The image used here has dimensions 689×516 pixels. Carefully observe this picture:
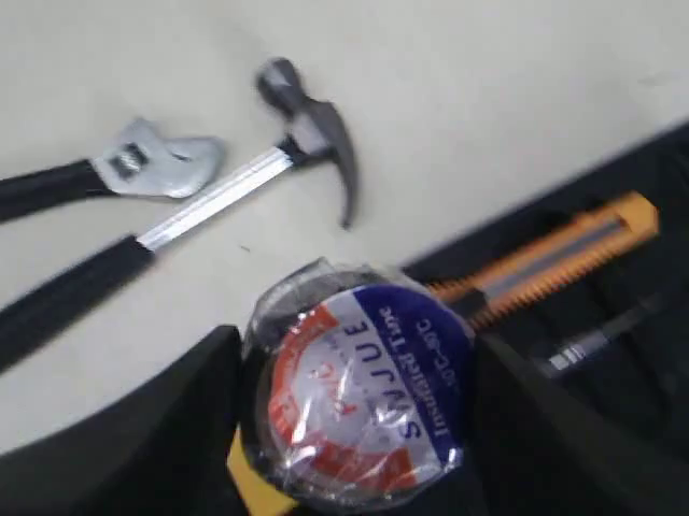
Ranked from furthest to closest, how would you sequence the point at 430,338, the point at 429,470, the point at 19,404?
the point at 19,404 > the point at 430,338 > the point at 429,470

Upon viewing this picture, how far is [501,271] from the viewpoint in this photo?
27.0cm

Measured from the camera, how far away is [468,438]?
4.38 inches

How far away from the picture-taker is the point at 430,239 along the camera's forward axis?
284mm

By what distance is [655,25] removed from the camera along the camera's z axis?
1.096 feet

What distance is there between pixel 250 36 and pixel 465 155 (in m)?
0.14

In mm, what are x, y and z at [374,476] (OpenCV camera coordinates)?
(4, 35, 79)

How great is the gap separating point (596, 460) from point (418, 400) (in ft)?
0.09

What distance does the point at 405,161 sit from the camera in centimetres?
29.6

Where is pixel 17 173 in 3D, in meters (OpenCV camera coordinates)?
(-0.164, -0.032, 0.270)

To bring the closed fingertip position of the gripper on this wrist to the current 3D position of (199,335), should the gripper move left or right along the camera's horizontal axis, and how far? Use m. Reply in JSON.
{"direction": "left", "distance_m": 0.071}

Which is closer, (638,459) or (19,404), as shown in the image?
(638,459)

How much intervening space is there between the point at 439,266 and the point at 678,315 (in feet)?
0.40

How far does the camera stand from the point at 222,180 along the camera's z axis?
0.28 m

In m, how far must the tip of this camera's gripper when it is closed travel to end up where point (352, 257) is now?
0.16

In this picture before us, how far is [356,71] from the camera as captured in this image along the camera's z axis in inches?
12.03

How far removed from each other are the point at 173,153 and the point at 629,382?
0.26 m

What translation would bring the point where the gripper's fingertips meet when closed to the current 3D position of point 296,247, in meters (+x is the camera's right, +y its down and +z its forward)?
(-0.026, -0.028, 0.157)

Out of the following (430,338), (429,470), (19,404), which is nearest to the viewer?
(429,470)

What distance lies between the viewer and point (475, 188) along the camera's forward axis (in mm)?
295

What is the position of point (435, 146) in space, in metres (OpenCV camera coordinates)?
(0.052, -0.052, 0.300)

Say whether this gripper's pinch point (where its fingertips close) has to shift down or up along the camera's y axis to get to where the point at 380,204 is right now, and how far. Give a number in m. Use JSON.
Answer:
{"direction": "up", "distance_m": 0.052}

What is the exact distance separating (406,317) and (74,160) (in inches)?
9.05

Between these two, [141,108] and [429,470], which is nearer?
[429,470]

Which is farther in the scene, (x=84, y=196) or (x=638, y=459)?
(x=84, y=196)

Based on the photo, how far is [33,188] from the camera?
0.863ft

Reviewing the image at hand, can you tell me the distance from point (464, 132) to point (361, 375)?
0.756 feet
